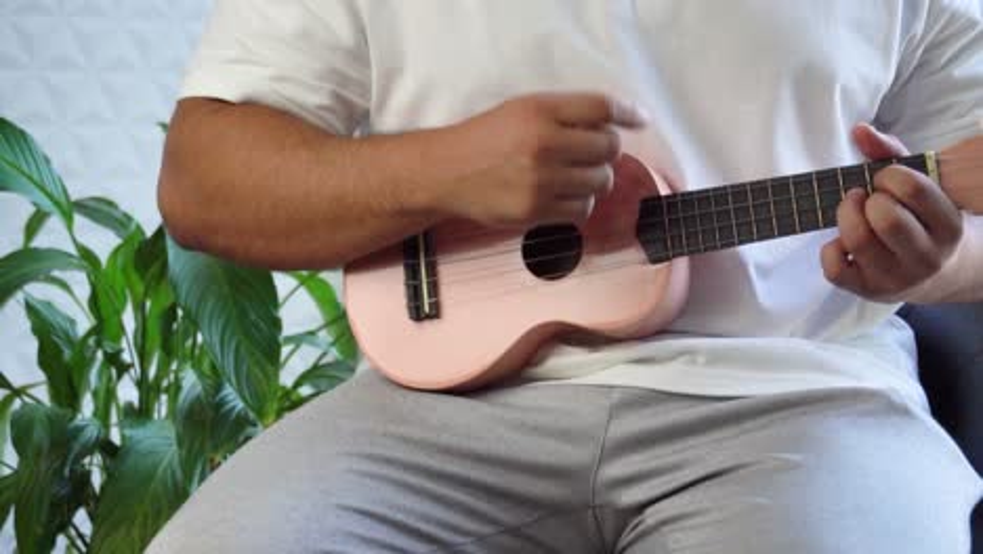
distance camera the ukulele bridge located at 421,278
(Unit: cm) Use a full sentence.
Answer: The camera is separated from the ukulele bridge located at 421,278 by 123.2 centimeters.
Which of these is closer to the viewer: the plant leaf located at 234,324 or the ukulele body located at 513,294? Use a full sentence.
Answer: Of the plant leaf located at 234,324 and the ukulele body located at 513,294, nearest the camera position is the ukulele body.
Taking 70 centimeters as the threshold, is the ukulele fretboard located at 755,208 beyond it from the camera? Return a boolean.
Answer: True
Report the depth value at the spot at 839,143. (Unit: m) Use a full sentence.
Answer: Along the camera's viewing axis, the spot at 839,143 is 1.221 meters out.
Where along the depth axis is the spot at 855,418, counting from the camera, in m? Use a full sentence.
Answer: Seen from the camera, the spot at 855,418 lies at a depth of 1.146 meters.
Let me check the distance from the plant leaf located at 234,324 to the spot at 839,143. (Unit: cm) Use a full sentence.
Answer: Between the plant leaf located at 234,324 and the spot at 839,143, the distance is 53.2 centimeters.
